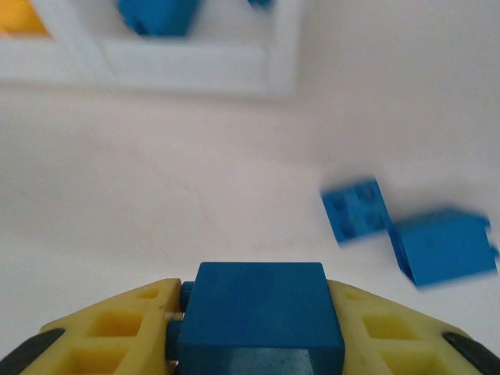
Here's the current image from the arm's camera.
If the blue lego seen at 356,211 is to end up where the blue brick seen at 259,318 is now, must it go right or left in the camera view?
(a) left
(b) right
(a) left
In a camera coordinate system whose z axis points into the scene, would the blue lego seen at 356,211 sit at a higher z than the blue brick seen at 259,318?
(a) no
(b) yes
(b) yes
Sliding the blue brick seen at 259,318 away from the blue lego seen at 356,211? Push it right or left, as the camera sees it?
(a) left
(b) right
(a) left
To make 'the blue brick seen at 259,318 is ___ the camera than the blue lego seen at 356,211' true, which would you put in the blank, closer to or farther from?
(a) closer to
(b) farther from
(a) closer to
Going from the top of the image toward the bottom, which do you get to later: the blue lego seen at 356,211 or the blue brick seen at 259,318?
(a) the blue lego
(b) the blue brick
(b) the blue brick
